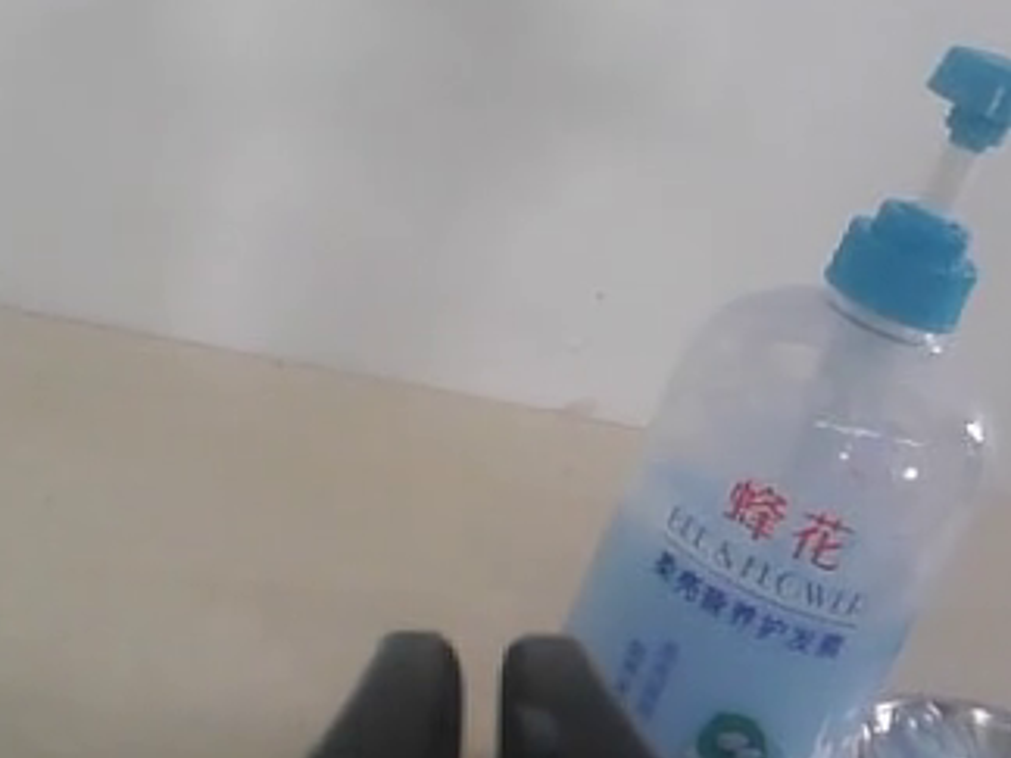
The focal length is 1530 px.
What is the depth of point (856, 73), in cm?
67.8
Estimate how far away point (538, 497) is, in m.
0.658
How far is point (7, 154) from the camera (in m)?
0.615
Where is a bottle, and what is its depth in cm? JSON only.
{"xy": [794, 600], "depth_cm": 37.0}
